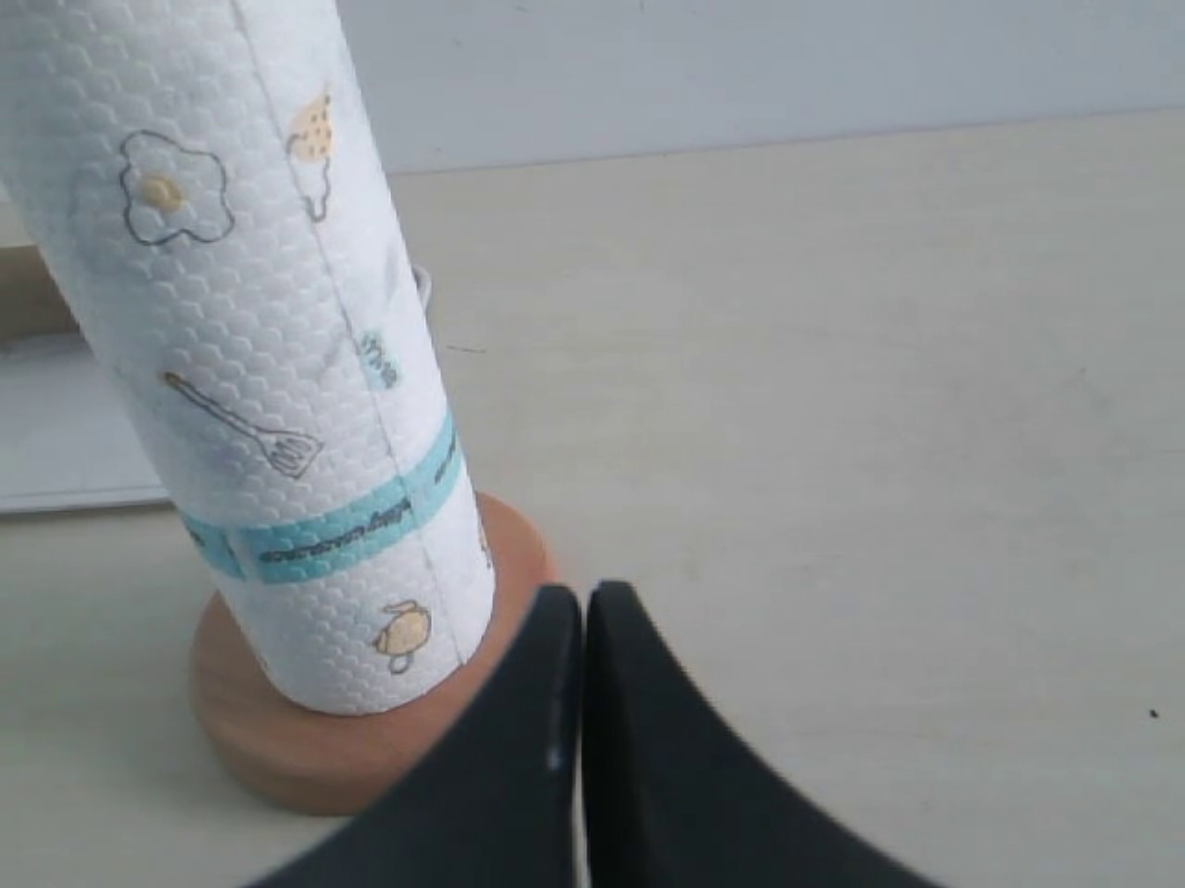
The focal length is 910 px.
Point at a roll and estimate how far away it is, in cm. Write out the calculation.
Location: (280, 354)
Endpoints: (112, 380), (416, 287)
Span in the image = sqrt((416 - 112)^2 + (380 - 287)^2) = 318 px
True span: about 6.7 cm
Depth = focal length * true span / span in the image = 910 * 6.7 / 318 = 19.2 cm
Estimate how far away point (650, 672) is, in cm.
9.2
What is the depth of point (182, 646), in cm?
34.2
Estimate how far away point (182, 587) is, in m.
0.367
